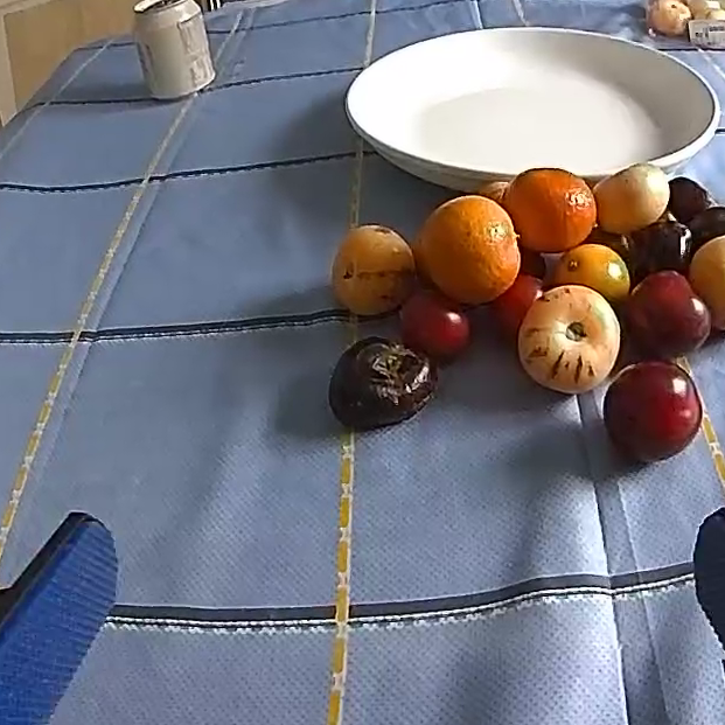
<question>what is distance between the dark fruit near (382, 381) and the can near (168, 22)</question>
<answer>428 millimeters</answer>
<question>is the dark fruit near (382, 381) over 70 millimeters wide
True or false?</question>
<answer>false</answer>
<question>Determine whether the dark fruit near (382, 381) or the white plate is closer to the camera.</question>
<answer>the dark fruit</answer>
